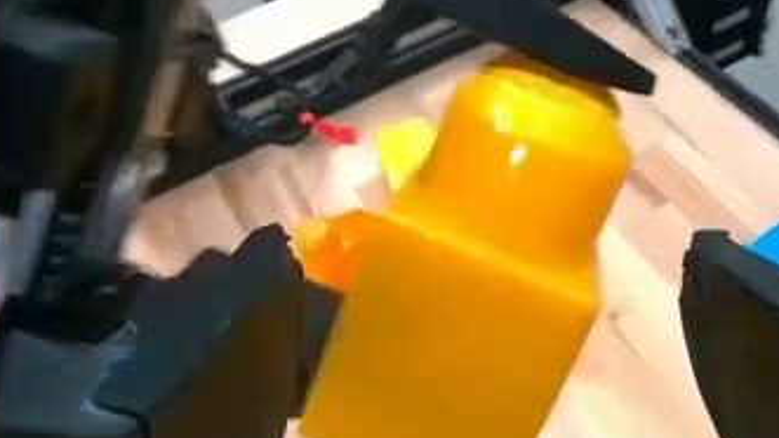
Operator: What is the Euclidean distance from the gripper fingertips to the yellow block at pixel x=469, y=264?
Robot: About 0.009 m.
